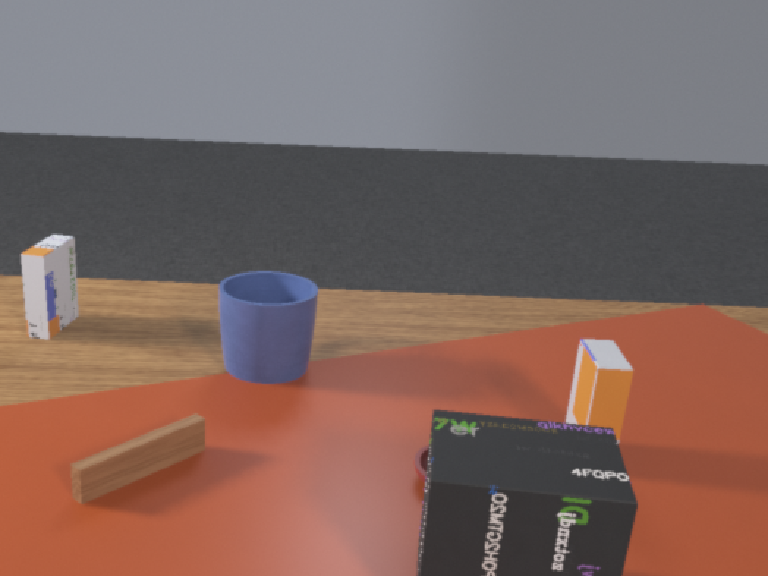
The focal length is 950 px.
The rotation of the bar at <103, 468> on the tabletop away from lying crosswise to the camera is 51 degrees.
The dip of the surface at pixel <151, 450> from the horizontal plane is 89 degrees.
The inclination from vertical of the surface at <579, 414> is 0 degrees.
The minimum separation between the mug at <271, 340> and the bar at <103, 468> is 10cm.
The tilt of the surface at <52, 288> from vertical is 1 degree.
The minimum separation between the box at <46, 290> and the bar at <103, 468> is 22cm.
